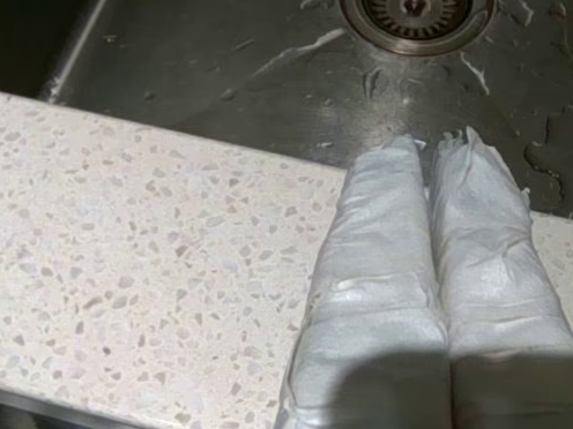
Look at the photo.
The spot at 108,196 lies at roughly 26.0 centimeters from the camera.
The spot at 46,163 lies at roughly 26.6 centimeters from the camera.
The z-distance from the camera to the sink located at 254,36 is 57.4 centimeters.
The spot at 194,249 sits 24.9 centimeters from the camera.
